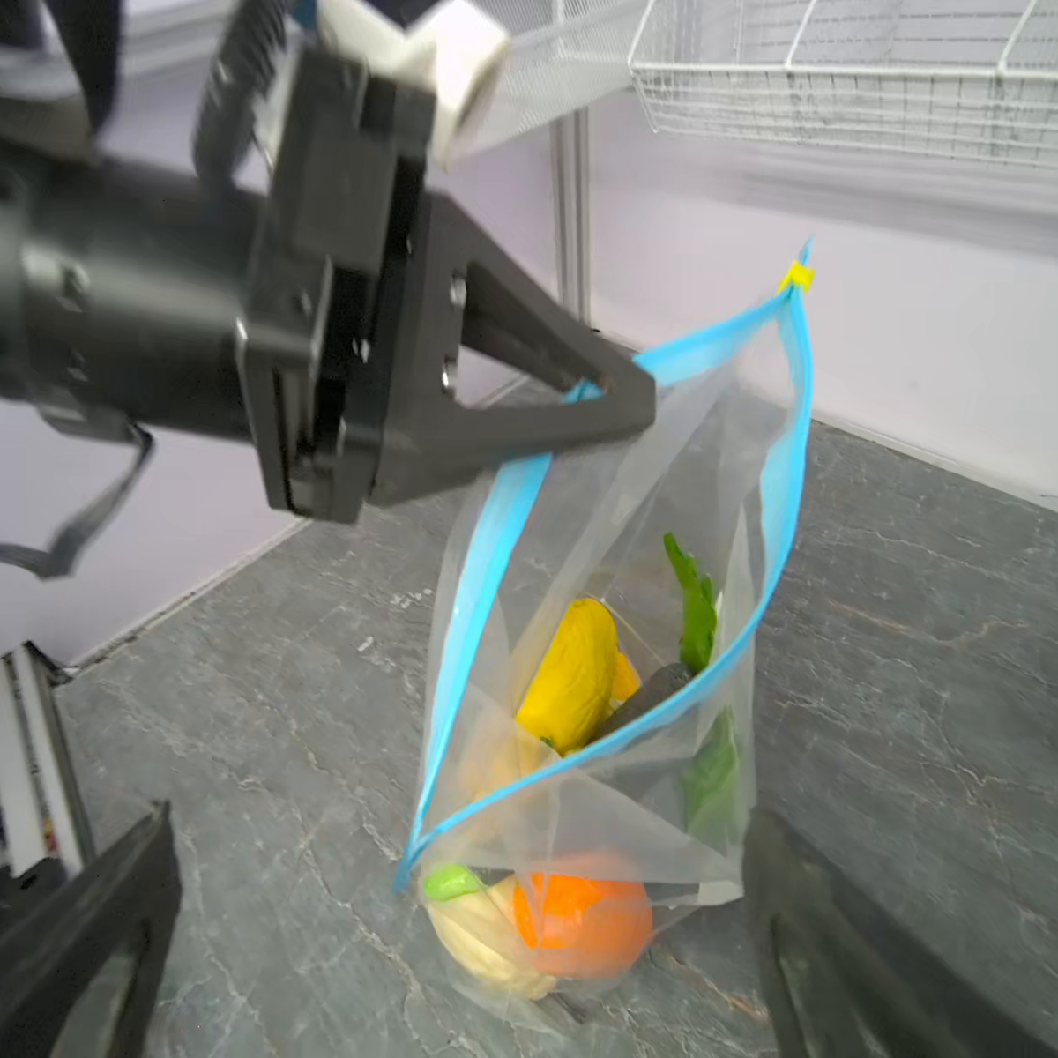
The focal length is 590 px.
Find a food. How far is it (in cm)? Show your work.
Position in the image: (592, 927)
Edge pixels: (514, 919), (651, 935)
Apparent size = √((651 - 514)² + (935 - 919)²) = 138 px
Real size ≈ 6.1 cm
Depth = focal length × real size / apparent size = 590 × 6.1 / 138 = 26.1 cm
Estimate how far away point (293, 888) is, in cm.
37.6
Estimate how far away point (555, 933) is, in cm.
25.1
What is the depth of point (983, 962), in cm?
29.9
